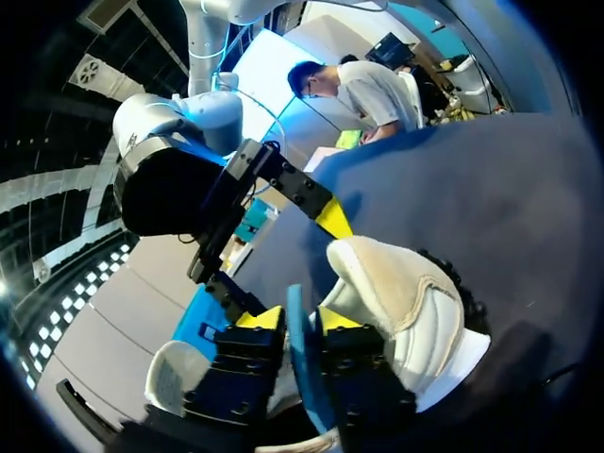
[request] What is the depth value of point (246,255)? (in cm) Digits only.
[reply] 173.7
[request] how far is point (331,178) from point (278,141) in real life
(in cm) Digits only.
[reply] 148.7
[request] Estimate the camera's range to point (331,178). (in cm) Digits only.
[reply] 60.3
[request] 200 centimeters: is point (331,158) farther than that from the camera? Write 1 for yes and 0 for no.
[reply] 0
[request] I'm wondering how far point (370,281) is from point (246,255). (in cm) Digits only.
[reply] 175.7
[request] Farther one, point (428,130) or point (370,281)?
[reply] point (428,130)
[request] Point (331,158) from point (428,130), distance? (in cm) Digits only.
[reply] 52.3
